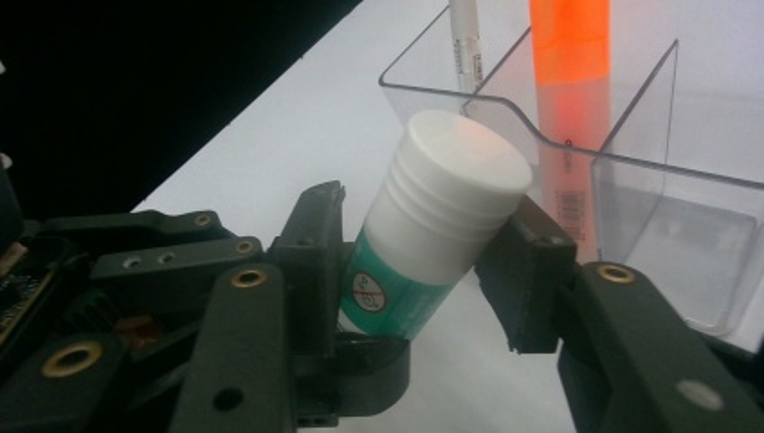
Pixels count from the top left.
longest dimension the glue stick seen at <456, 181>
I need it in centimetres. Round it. about 6cm
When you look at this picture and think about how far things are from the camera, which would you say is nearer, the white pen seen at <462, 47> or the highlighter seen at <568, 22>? the highlighter
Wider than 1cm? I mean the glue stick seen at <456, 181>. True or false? true
